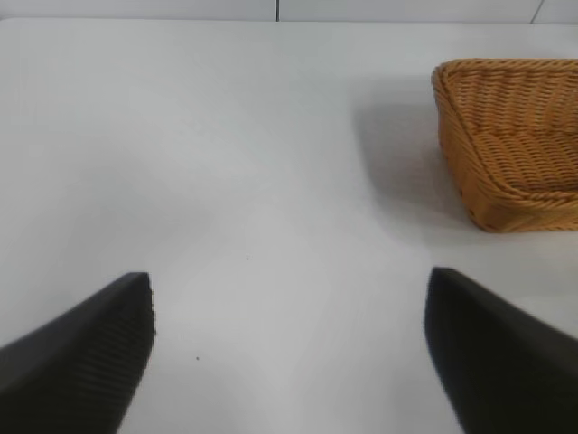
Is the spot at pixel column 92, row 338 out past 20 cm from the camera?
no
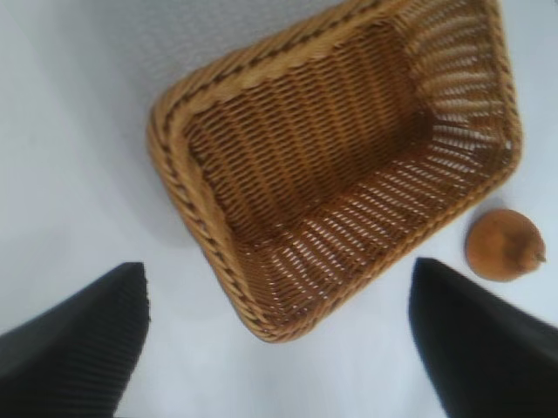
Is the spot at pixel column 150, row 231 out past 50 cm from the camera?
no
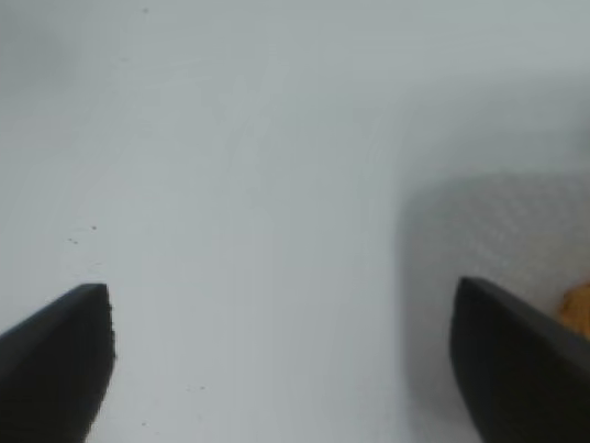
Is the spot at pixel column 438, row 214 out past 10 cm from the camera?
yes
